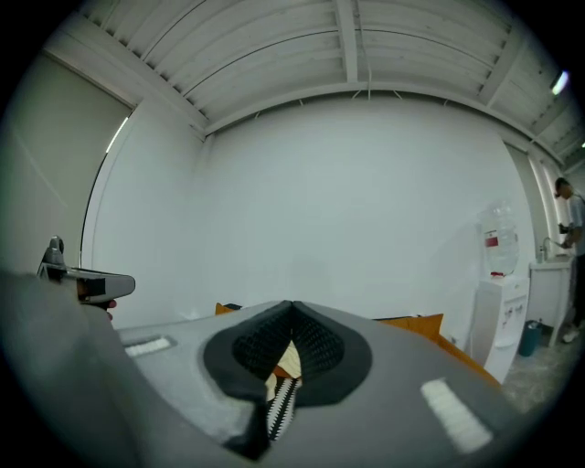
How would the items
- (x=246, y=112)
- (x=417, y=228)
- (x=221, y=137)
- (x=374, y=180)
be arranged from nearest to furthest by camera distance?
(x=417, y=228)
(x=374, y=180)
(x=246, y=112)
(x=221, y=137)

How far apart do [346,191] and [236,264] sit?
107.0 centimetres

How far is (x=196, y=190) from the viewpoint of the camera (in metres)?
1.441

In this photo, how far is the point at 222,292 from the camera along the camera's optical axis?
1.117 metres

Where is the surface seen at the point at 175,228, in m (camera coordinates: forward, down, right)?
(1.260, -0.046, -1.307)

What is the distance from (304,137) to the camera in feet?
3.823

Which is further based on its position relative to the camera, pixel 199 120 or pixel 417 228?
pixel 199 120

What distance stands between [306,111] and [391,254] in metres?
1.622

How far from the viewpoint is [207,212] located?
1350 mm

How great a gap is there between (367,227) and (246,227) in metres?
0.956

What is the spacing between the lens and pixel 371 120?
3.280ft

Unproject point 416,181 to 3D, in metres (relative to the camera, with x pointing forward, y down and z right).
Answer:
(0.808, -0.394, 0.938)

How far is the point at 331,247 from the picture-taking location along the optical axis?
3.031 feet

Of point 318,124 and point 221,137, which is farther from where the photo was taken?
point 221,137

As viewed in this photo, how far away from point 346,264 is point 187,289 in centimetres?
160.2

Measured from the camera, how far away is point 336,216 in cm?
95.1

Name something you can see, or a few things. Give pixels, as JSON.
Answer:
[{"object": "person", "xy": [574, 213]}]

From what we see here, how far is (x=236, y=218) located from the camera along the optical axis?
1210 millimetres
